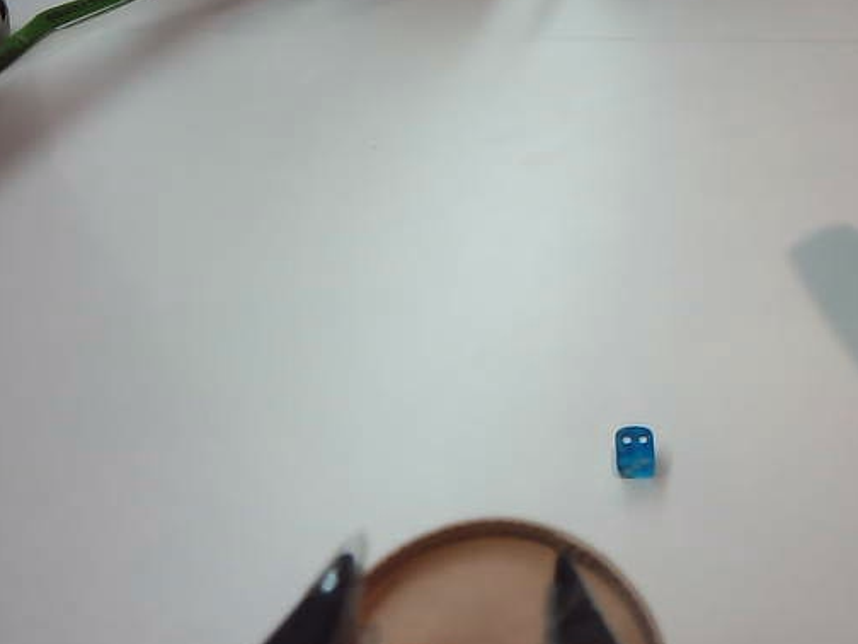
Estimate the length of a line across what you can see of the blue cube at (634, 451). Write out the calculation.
Real span: about 1.5 cm
Edges: (634, 426), (634, 477)
Span in pixels = 477 - 426 = 51 px
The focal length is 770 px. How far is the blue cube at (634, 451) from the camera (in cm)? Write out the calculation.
Depth = focal length * real span / span in pixels = 770 * 1.5 / 51 = 22.6 cm
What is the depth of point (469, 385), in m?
0.277
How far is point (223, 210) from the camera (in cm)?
38.5
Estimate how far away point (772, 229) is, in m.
0.326
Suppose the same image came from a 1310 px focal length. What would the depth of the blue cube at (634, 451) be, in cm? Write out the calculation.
Depth = focal length * real span / span in pixels = 1310 * 1.5 / 51 = 38.5 cm
